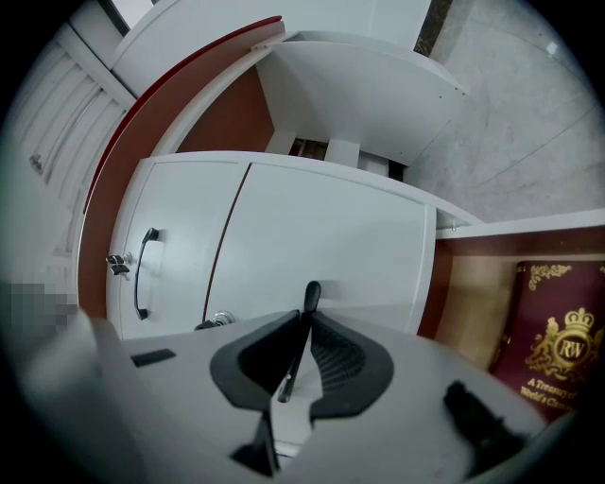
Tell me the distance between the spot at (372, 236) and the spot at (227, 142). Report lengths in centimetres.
49.4 centimetres
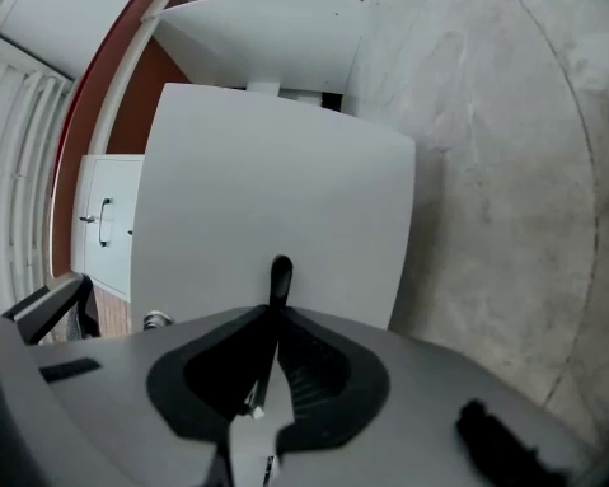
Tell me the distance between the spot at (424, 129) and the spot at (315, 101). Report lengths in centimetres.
80.1 centimetres
